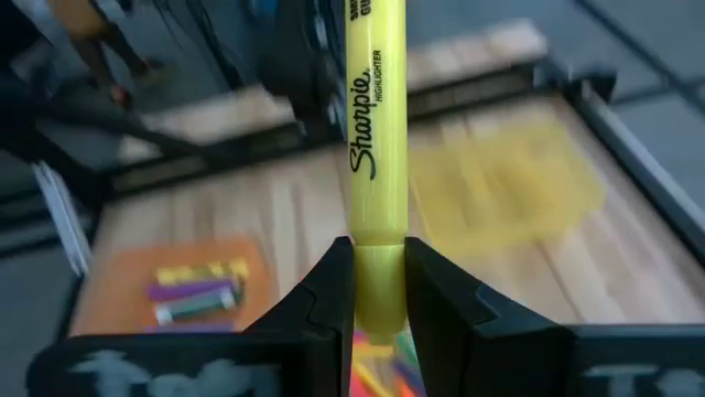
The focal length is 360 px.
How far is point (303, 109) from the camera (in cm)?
49.1
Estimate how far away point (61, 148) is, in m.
0.485
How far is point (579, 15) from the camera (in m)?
1.966
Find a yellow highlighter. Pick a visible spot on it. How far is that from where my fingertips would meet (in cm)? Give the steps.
Where the fingertips would meet: pixel (384, 257), depth: about 10.9 cm
Yellow highlighter: pixel (376, 23), depth: about 9.6 cm
Ahead = object depth - fingertip depth = 9.6 - 10.9 = -1.3 cm
Right of the fingertips: about -0.3 cm
Down from the fingertips: about -6.5 cm
Total distance = sqrt(ahead^2 + right^2 + down^2) = sqrt((-1.3)^2 + (-0.3)^2 + (-6.5)^2) = 6.6 cm
